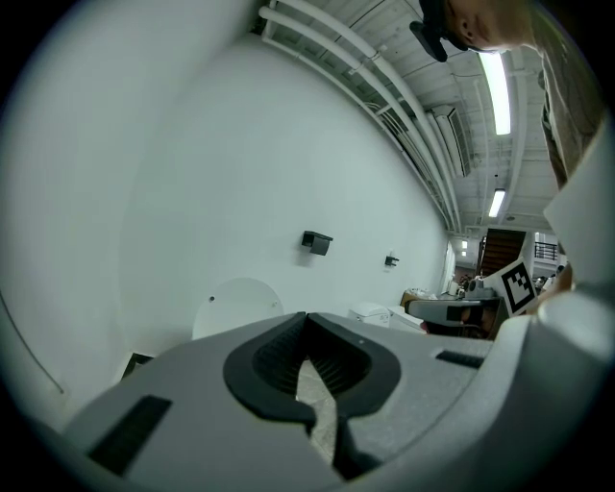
Can you tell how far point (x=406, y=139) is from the camera? I need it in m. Digits only. 1.55
Need depth of the upright round lid at (x=236, y=305) from the camera. I need it in m. Digits only. 0.51
Point (x=378, y=272) and point (x=402, y=212): how much farther off is the second one? I need it in m. Digits only. 0.24
Is the distance from the camera to point (x=357, y=190) greater than the distance to point (x=315, y=124)? Yes
What's the camera depth reading for point (x=286, y=184)? I need it in m. Digits only. 0.89
What depth does the camera see point (x=407, y=150) at? I need it in m. Digits only. 1.77
